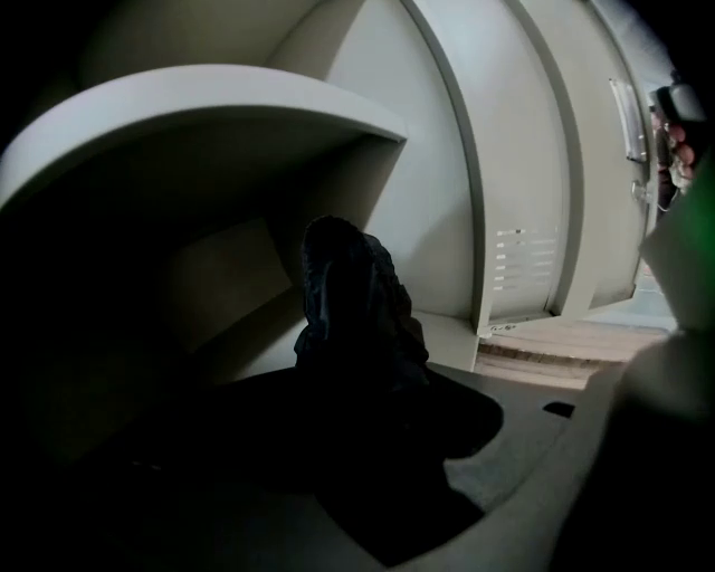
1. how far away is the point at column 371, row 219 from the camera in this shot
No need to be exact. Answer in a sentence.
The point at column 371, row 219 appears at a camera distance of 0.18 m.
2. Compute the depth of the point at column 366, row 161 in camera coordinates. No need to be exact. Answer in a sentence.
Looking through the camera, the point at column 366, row 161 is about 0.15 m away.
3. Now find how far the point at column 515, row 251 is from the point at column 457, row 355. No need to be exact. Answer in a sentence.
The point at column 515, row 251 lies at a distance from the point at column 457, row 355 of about 0.10 m.
4. What's the range from the camera to the point at column 260, row 283? No need to be exact. Answer in a sentence.
Judging by eye, the point at column 260, row 283 is 0.34 m from the camera.
5. Which one is more distant from the lens: the point at column 489, row 206 or the point at column 267, row 276? Answer in a sentence.
Of the point at column 489, row 206 and the point at column 267, row 276, the camera is farther from the point at column 267, row 276.
6. How far does the camera sit from the point at column 515, row 251? No need to be exact. Answer in a sentence.
From where the picture was taken, the point at column 515, row 251 is about 0.11 m away.
